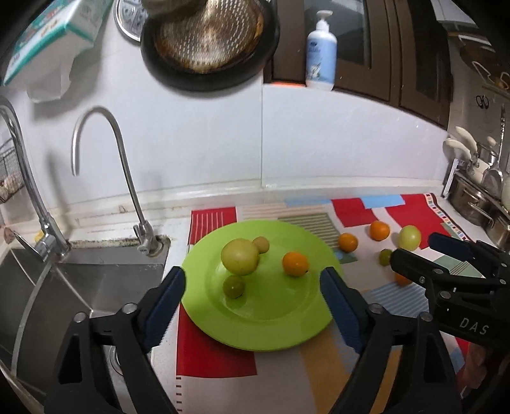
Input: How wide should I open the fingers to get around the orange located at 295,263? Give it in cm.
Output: 3.6 centimetres
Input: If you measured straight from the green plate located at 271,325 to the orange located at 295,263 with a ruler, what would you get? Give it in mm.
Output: 87 millimetres
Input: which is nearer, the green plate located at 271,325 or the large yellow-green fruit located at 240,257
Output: the green plate
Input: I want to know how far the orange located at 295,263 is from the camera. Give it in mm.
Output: 247 millimetres
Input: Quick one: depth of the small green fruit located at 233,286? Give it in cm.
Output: 22.2 centimetres
